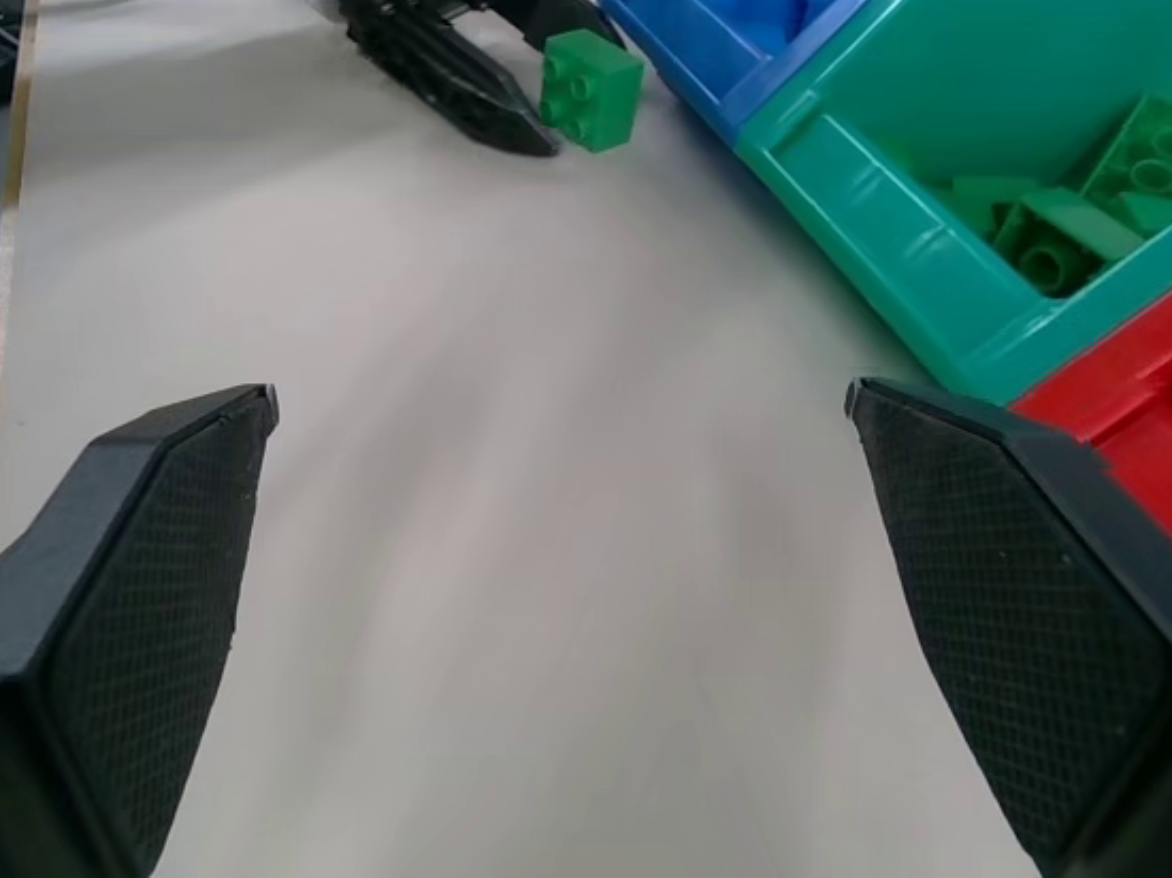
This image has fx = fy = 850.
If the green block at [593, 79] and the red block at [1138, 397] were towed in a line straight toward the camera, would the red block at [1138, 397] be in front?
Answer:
yes
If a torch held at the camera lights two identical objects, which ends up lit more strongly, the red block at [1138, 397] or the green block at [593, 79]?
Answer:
the red block
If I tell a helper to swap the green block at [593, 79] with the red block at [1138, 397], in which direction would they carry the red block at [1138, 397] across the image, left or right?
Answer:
left
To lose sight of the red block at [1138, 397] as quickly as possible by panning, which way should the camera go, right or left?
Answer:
left
